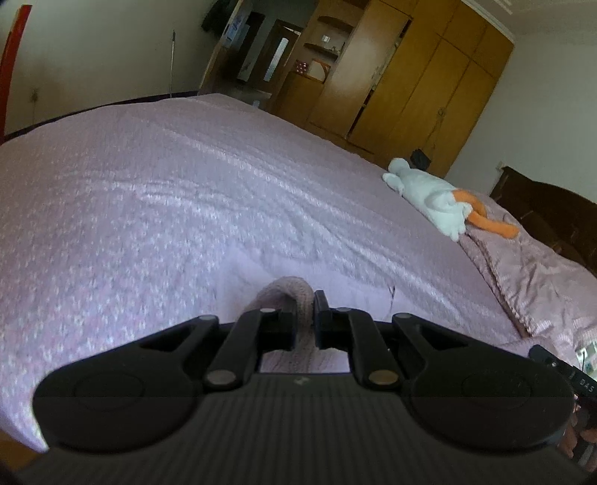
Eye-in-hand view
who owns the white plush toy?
Can't tell from a photo.
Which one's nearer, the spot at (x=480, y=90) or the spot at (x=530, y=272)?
the spot at (x=530, y=272)
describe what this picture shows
A black gripper is at a fold of pale fabric on a lilac-covered bed, with a white and orange plush toy near the pillow end and a wooden wardrobe behind.
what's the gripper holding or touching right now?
It looks to be pinching or touching a raised fold of pale pinkish fabric on the bed.
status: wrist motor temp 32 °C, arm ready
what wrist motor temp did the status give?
The status gave a wrist motor temp of 32 °C.
